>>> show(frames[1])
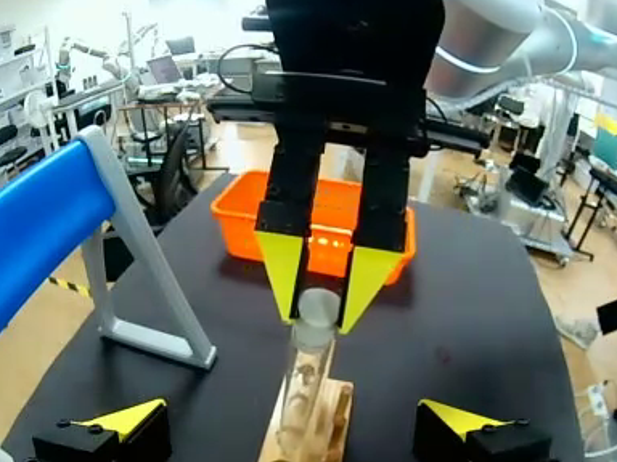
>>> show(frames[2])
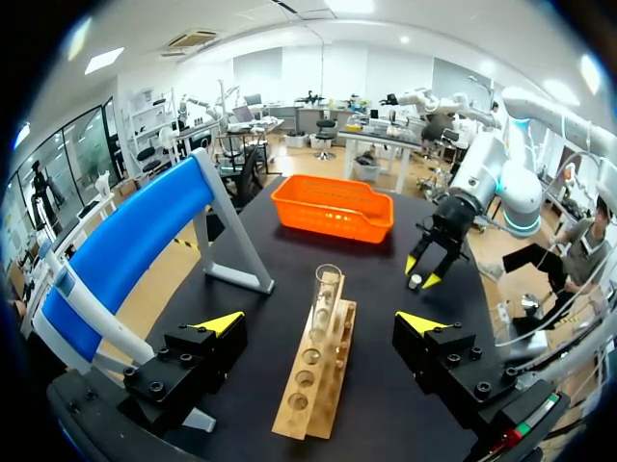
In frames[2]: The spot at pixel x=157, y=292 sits 47 inches from the camera.
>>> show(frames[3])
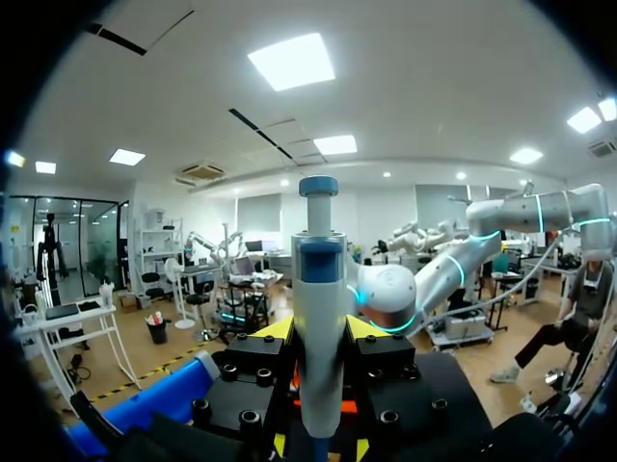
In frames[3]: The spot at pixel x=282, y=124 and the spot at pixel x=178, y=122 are 53 inches apart.
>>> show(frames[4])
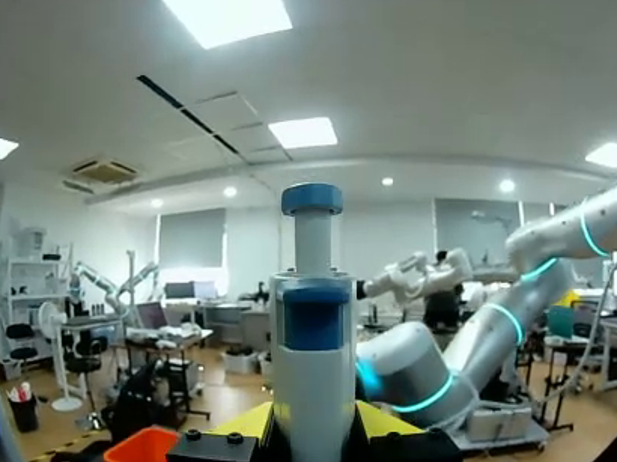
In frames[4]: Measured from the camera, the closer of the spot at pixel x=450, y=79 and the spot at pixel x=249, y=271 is the spot at pixel x=450, y=79.
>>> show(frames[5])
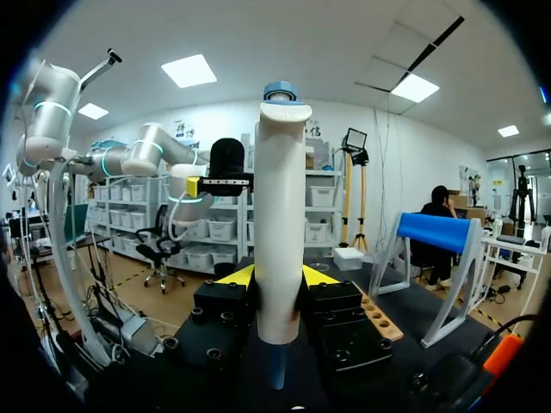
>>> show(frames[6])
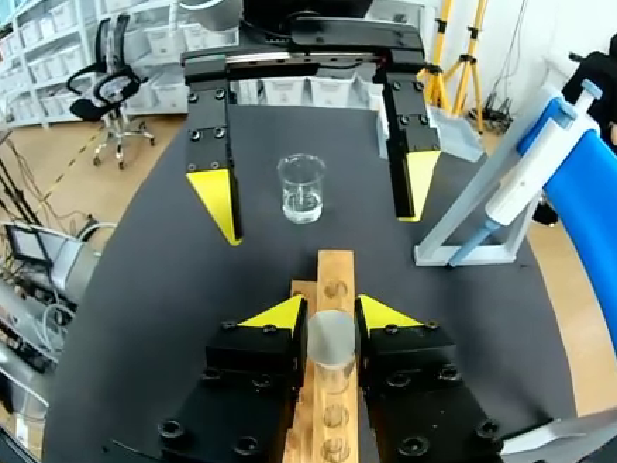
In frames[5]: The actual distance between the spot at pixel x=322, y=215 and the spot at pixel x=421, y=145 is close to 95 inches.
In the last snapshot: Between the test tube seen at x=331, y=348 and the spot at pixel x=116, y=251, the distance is 17 inches.
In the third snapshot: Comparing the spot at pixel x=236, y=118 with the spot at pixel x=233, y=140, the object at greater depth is the spot at pixel x=233, y=140.
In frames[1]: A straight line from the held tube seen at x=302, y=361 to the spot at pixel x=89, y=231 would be 7 inches long.
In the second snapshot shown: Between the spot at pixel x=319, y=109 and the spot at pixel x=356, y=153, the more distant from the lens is the spot at pixel x=319, y=109.
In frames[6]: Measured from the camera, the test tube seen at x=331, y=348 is 4 inches away.
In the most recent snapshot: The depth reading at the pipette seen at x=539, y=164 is 7 inches.
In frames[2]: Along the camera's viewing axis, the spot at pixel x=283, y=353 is 12 inches out.
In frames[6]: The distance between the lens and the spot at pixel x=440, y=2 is 46 inches.
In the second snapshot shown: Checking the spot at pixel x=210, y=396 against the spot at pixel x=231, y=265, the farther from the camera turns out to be the spot at pixel x=231, y=265.
